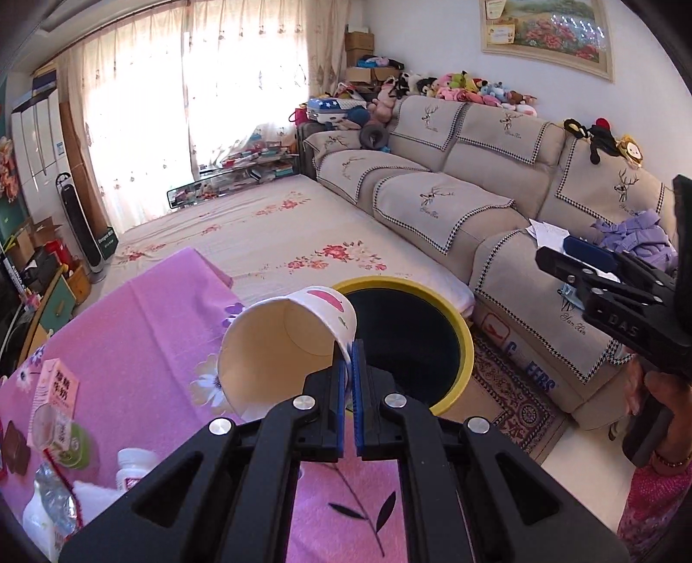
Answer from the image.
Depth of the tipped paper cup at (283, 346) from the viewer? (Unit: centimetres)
14.7 centimetres

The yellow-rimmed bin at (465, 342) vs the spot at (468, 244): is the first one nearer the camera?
yes

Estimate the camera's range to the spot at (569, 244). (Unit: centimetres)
17.8 centimetres

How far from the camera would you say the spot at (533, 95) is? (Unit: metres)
1.028 metres

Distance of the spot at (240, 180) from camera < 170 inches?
yes

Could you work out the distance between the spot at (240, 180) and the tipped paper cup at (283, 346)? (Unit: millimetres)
2414 millimetres

